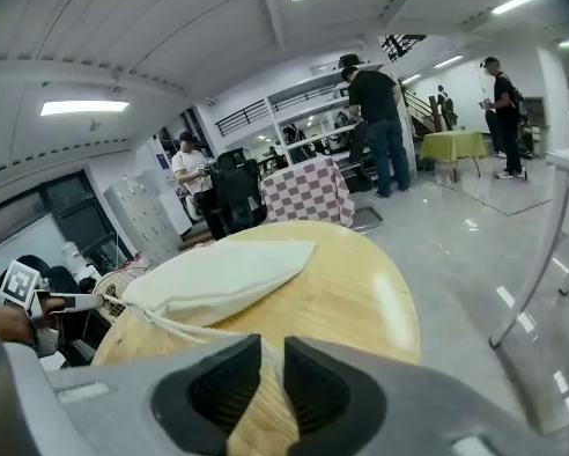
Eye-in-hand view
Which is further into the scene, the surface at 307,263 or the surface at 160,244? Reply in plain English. Between the surface at 307,263 and the surface at 160,244, the greater distance from the camera belongs to the surface at 160,244.
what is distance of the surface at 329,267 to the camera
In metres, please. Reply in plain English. The picture puts the surface at 329,267 at a depth of 0.25 metres.
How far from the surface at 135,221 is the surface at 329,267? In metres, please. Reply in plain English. The surface at 329,267 and the surface at 135,221 sit about 3.75 metres from each other.
